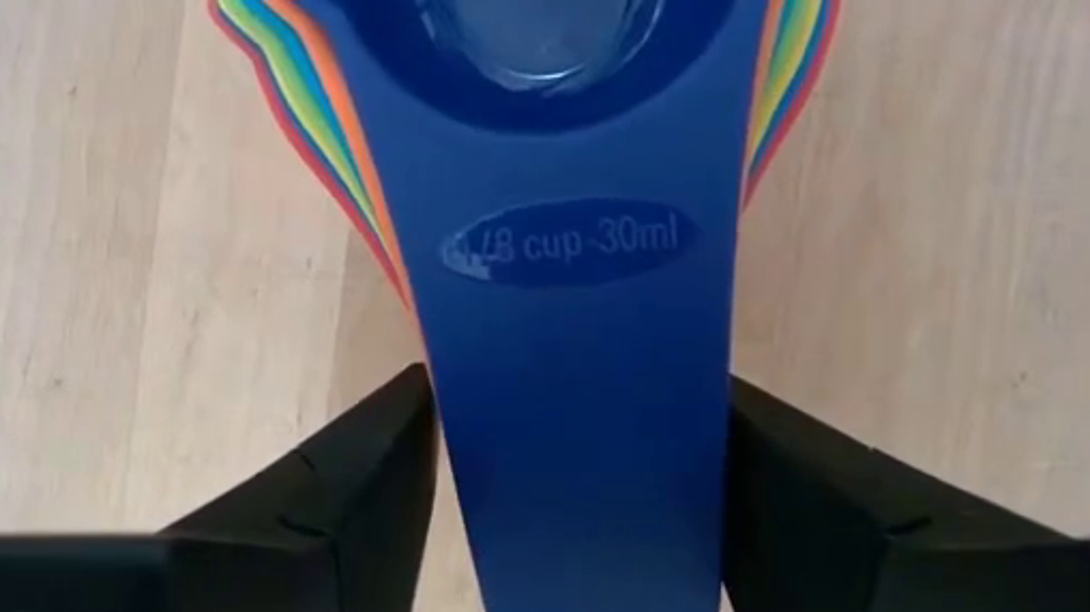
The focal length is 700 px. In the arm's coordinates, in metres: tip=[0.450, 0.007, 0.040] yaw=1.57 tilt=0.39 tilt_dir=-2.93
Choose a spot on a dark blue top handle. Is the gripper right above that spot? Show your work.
Dark blue top handle: pixel (451, 424)
Going straight down, the gripper lands at: (565, 403)
Gap right in the picture ≈ -0.013 m
Gap up in the picture ≈ 0.001 m
Picture right, in the arm's axes = (cos(yaw), sin(yaw)) = (cos(1.57), sin(1.57)) = (0.001, 1.000)
Picture up, in the arm's axes = (-sin(yaw), cos(yaw)) = (-1.000, 0.001)
Move = gap right × picture right + gap up × picture up = -0.013 × (0.001, 1.000) + 0.001 × (-1.000, 0.001) = (-0.001, -0.013) m
New position = tip + move = (0.450, 0.007) + (-0.001, -0.013) = (0.449, -0.006) m
Length of the move = √((-0.001)² + (-0.013)²) = 0.013 m
Lined up (within 0.02 m)? 0.013 < 0.02, so yes
